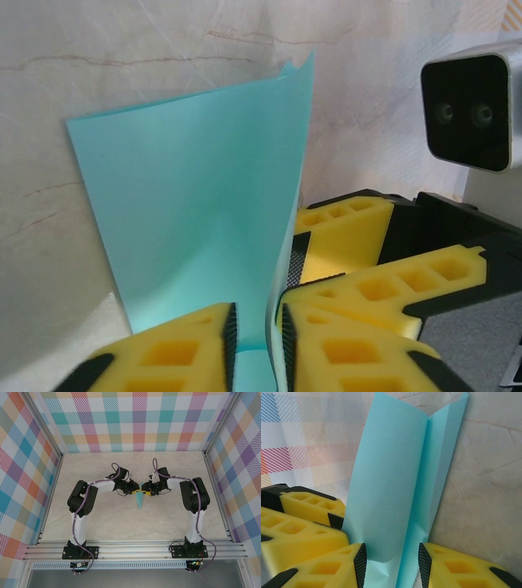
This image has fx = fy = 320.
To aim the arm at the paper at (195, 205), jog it 1 in left and 1 in up.
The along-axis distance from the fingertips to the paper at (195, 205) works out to 1 in.
